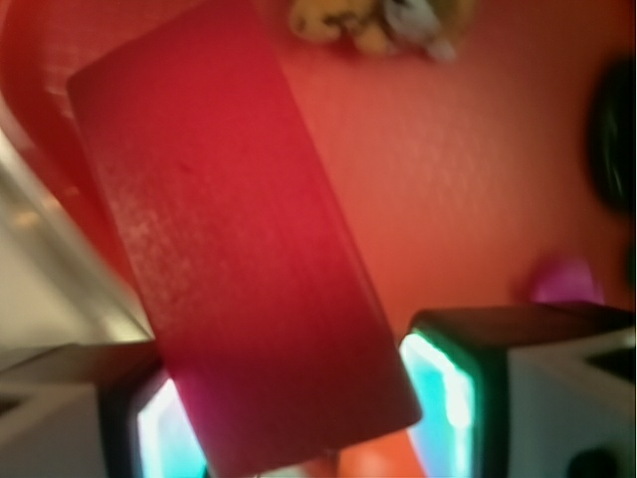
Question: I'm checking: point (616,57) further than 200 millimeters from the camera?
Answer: No.

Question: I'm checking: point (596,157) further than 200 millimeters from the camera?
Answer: No.

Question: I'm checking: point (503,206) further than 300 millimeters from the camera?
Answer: No.

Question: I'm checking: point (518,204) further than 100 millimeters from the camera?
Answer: Yes.

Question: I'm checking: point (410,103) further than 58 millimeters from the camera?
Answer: Yes.

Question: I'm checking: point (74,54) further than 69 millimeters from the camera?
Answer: Yes.

